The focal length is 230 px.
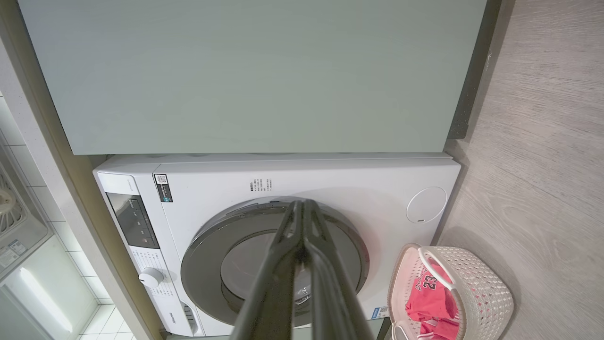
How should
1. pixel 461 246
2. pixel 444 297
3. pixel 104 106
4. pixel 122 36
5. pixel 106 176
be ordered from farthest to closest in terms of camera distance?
pixel 461 246
pixel 444 297
pixel 106 176
pixel 104 106
pixel 122 36

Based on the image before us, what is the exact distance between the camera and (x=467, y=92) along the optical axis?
0.50 metres

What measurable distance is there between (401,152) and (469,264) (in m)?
0.30

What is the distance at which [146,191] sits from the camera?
50.0 cm

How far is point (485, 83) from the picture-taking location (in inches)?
20.57

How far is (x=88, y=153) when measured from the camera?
1.491 feet

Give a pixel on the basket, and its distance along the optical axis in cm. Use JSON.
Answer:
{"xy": [486, 293], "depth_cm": 45.1}

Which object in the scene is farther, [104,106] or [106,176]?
[106,176]

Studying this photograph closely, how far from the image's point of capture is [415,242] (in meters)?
0.67

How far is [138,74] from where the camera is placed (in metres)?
0.40

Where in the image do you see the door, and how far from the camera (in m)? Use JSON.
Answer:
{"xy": [213, 264], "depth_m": 0.577}

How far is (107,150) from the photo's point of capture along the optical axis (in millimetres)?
456

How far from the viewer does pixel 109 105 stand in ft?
1.36

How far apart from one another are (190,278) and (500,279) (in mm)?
725

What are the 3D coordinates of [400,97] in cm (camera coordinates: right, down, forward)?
(20.4, -19.3, 47.8)

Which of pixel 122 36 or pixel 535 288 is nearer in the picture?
pixel 122 36

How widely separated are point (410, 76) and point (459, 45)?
0.11 meters

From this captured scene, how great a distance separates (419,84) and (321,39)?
22.1cm

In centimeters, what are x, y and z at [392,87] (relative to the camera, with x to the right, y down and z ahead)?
(18.4, -20.9, 46.7)
